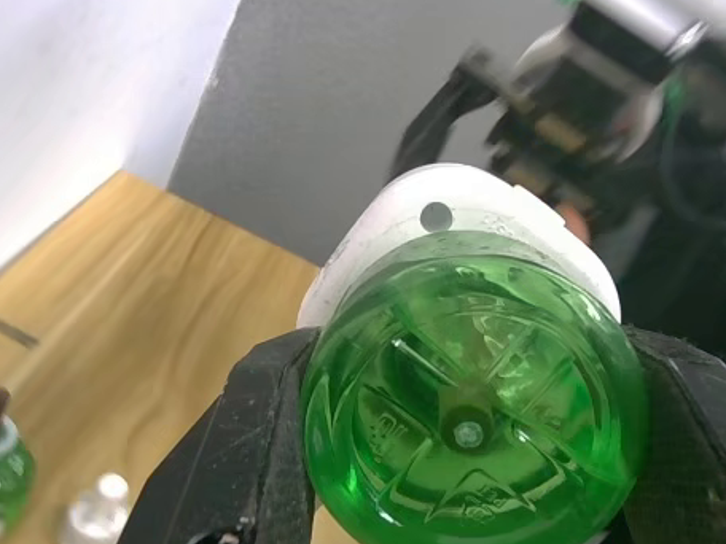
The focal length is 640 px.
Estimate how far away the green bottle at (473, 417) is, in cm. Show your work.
Actual size ≈ 4.4 cm
Endpoints: (338, 310), (607, 523)
Size in the image = √((607 - 338)² + (523 - 310)²) = 343 px
Depth = focal length · actual size / size in the image = 640 · 4.4 / 343 = 8.2 cm
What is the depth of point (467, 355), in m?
0.080
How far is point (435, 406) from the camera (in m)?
0.082
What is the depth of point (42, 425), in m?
0.332
